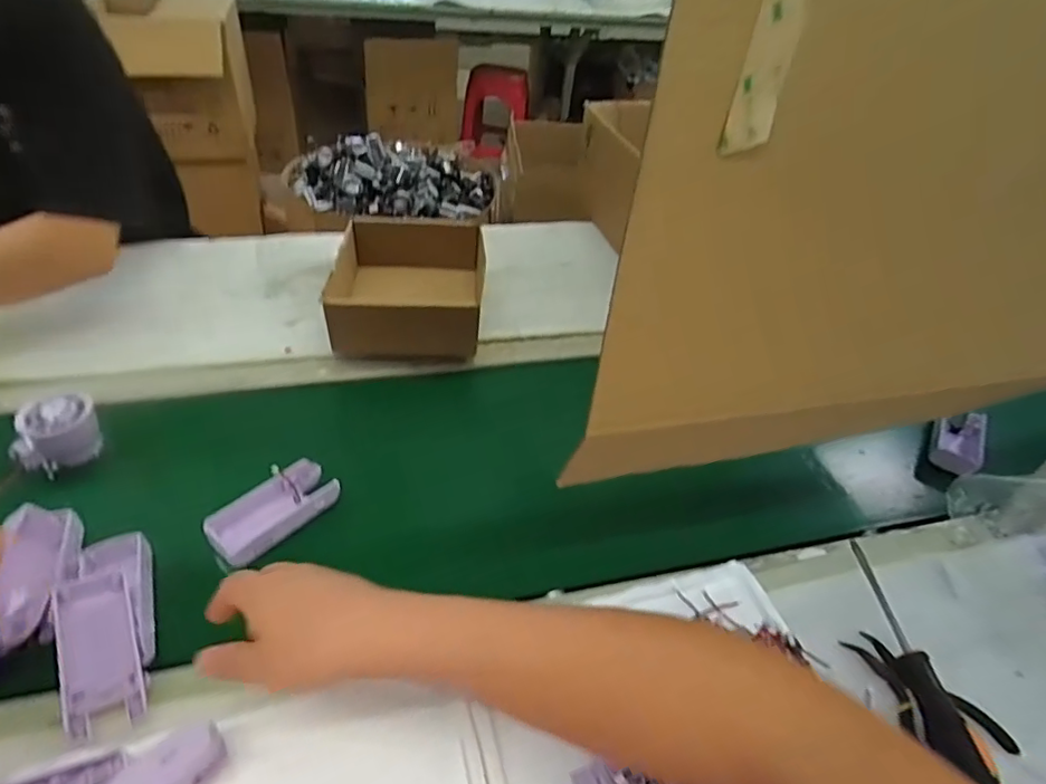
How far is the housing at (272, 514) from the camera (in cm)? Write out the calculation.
Edges: (218, 562), (337, 478)
True size ≈ 12.8 cm
Size in the image = √((337 - 218)² + (562 - 478)²) = 146 px
Focal length ≈ 620 px
Distance from the camera = focal length · true size / size in the image = 620 · 12.8 / 146 = 54.4 cm
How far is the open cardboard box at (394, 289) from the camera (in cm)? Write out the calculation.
Edges: (322, 289), (483, 289)
True size ≈ 20.0 cm
Size in the image = 483 - 322 = 161 px
Distance from the camera = focal length · true size / size in the image = 620 · 20.0 / 161 = 77.0 cm
